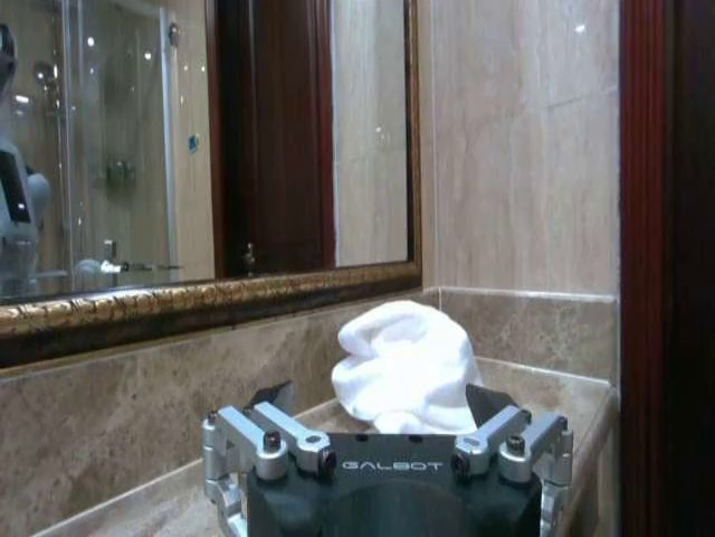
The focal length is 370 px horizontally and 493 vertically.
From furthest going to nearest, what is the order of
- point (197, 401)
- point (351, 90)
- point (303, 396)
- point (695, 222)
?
point (351, 90)
point (695, 222)
point (303, 396)
point (197, 401)

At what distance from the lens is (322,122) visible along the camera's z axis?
113.2cm

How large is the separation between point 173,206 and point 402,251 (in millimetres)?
1322

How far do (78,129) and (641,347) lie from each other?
2.52 meters

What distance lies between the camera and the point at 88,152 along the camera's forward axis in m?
2.00

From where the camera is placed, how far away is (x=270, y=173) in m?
1.45

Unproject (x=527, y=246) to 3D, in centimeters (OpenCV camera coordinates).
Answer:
(33.8, -4.0, 76.3)

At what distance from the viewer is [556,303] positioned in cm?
71.9

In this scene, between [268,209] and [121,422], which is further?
[268,209]

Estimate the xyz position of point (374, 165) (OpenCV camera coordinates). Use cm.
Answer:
(2.7, -22.2, 101.6)

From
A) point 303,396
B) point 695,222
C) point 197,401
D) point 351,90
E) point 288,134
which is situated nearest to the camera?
point 197,401

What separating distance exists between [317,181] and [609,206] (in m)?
0.79

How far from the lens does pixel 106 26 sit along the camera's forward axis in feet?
6.53

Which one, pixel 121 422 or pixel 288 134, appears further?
pixel 288 134

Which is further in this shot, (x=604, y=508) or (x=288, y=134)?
(x=288, y=134)

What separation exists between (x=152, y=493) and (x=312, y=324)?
0.894ft

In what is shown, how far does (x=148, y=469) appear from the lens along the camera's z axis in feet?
1.36

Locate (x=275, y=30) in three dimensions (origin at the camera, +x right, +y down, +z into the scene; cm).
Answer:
(-34.6, -69.7, 141.0)

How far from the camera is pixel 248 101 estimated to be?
1525 mm

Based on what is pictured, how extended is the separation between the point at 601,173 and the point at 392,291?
0.42m

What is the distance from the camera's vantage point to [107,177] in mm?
2069

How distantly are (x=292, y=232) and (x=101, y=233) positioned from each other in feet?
4.52

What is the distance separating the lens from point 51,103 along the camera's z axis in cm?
174.7
